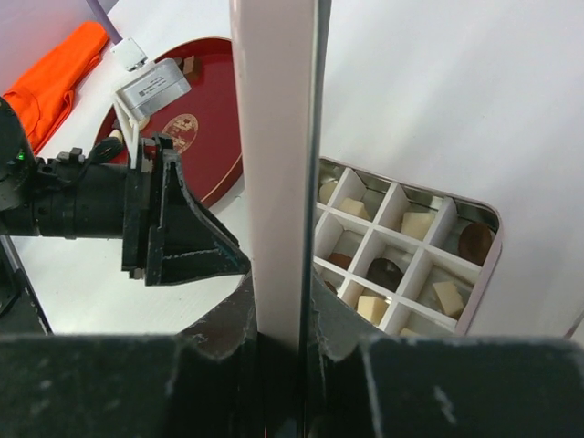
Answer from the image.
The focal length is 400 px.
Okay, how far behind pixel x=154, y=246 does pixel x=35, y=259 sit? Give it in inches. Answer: 13.1
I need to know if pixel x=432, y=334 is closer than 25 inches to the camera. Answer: Yes
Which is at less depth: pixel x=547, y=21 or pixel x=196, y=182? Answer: pixel x=547, y=21
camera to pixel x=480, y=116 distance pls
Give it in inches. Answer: 14.9
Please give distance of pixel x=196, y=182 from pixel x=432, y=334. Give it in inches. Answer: 13.4
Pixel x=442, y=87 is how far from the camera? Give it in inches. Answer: 16.1
